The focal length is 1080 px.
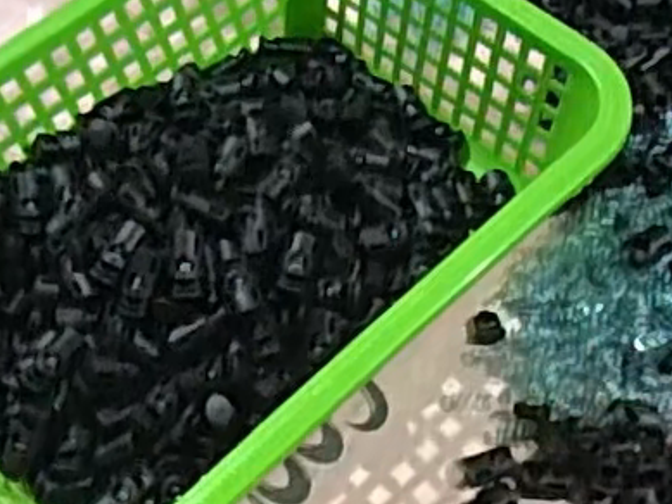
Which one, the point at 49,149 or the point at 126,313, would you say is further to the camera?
the point at 49,149

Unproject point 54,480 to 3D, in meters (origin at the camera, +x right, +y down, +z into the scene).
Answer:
(-0.106, 0.087, 0.419)

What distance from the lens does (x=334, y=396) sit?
370 mm

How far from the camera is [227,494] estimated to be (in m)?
0.354

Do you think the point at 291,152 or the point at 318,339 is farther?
the point at 291,152

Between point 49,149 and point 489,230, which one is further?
point 49,149

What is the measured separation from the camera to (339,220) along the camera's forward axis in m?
0.443

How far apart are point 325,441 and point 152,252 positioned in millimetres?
102

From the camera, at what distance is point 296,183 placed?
0.453 metres

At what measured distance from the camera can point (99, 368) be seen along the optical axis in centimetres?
41.7

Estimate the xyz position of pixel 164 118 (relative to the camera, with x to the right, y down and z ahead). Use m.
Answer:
(-0.074, -0.058, 0.476)

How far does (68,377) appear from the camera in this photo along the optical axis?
0.422 metres

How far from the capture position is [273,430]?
36.1 cm

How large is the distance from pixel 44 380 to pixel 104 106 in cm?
13.3

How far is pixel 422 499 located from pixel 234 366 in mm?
89

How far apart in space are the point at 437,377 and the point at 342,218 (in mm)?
76

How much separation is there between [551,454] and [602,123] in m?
0.129

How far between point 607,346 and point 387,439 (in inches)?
3.75

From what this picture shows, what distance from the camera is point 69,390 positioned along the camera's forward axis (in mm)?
422

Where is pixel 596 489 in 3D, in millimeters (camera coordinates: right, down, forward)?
(98, 89, 403)

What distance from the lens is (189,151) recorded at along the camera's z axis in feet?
1.487
